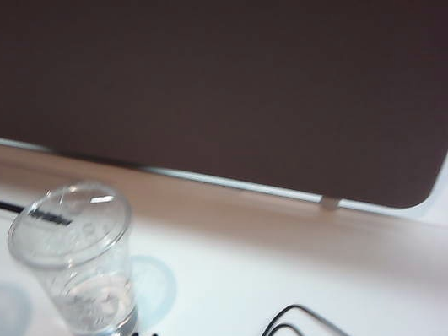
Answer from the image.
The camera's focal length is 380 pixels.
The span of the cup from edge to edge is 8 cm.
